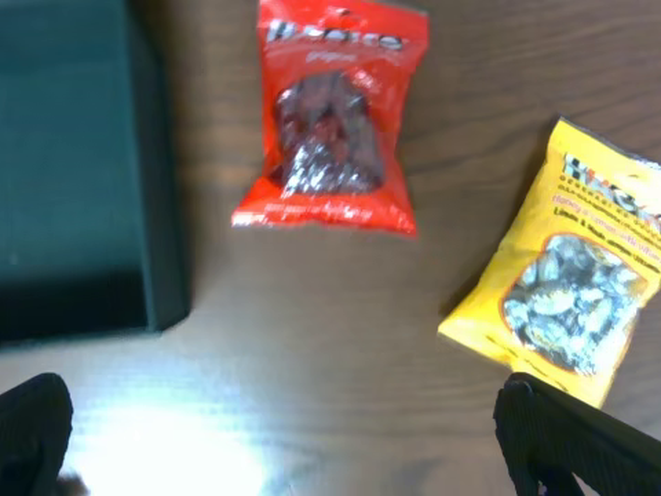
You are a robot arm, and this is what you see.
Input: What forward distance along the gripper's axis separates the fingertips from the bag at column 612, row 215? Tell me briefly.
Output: Around 7.5 inches forward.
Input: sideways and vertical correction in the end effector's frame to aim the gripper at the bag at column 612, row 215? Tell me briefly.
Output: You'd move 8.2 inches right and 1.0 inches down.
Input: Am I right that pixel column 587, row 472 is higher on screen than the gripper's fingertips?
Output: No.
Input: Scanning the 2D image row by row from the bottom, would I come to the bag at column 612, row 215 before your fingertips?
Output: No.
